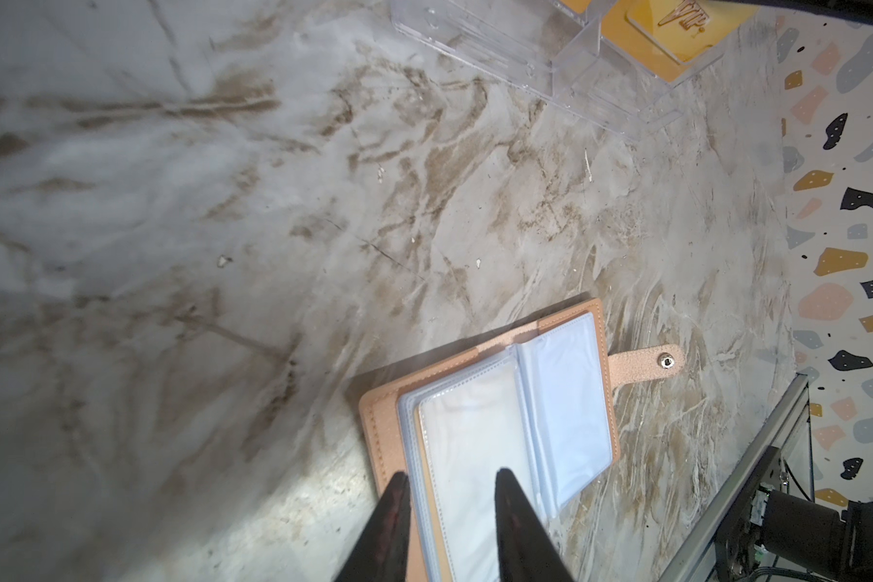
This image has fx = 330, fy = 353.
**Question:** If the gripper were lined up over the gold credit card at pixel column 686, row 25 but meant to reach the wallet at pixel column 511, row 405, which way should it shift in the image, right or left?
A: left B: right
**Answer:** A

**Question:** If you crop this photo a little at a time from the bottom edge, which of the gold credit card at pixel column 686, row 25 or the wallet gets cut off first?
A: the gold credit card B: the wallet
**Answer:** B

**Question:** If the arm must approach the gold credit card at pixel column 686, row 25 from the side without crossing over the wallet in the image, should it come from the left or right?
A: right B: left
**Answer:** A

